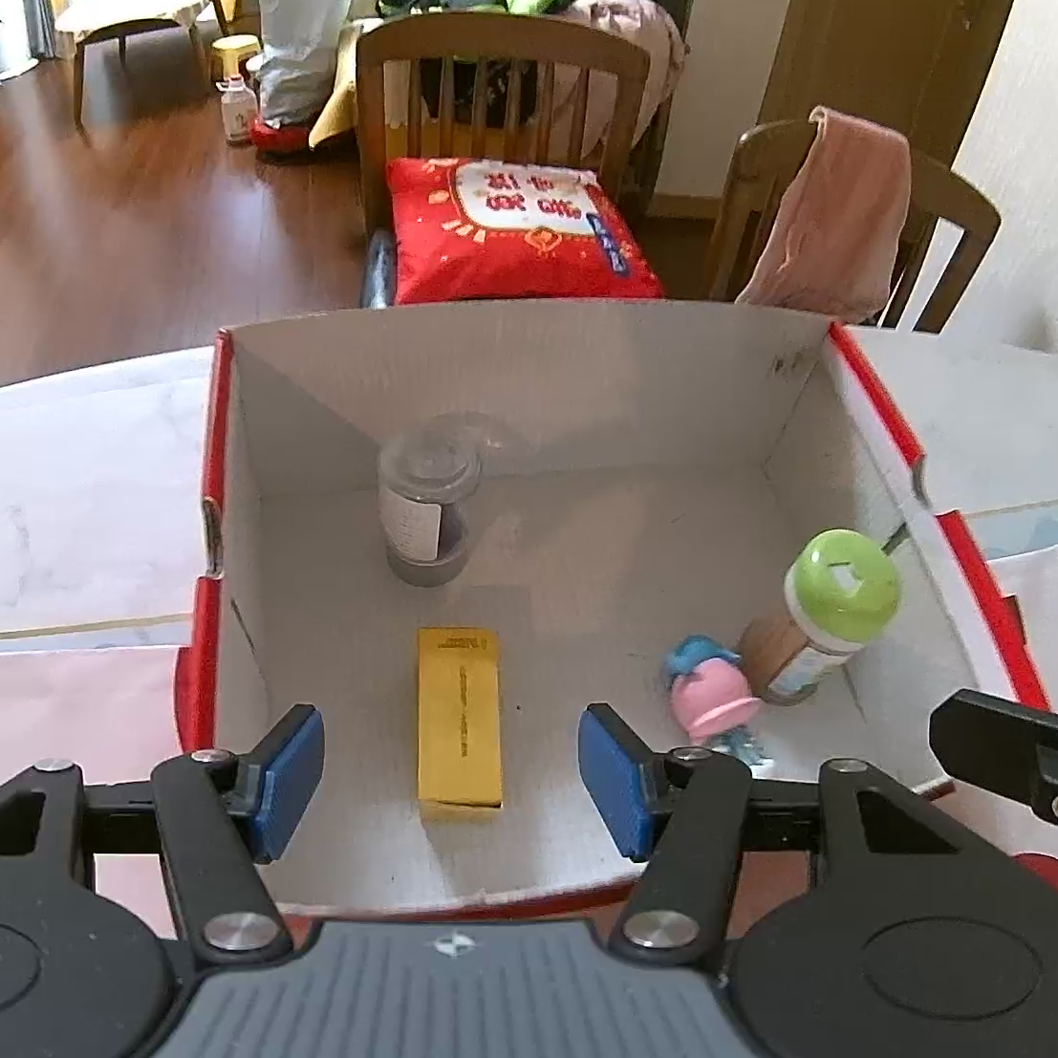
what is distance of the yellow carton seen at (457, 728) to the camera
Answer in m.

0.253 meters

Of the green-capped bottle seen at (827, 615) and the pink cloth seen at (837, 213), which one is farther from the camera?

the pink cloth

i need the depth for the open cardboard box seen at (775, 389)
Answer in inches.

12.8 inches

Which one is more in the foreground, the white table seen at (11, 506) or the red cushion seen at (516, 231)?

the white table

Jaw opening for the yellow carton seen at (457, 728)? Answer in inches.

1.2 inches

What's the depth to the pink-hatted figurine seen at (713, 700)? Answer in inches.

10.4 inches

